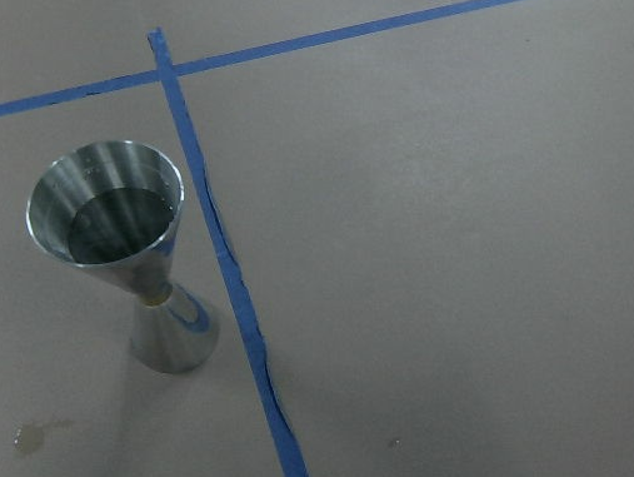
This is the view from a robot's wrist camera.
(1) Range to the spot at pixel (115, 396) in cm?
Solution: 26.9
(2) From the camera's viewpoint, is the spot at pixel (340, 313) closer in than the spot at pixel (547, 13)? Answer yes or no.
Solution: Yes
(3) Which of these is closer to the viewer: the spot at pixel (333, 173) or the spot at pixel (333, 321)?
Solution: spot at pixel (333, 321)
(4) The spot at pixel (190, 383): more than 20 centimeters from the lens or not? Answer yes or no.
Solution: Yes
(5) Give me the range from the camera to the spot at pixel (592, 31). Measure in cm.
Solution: 40.2
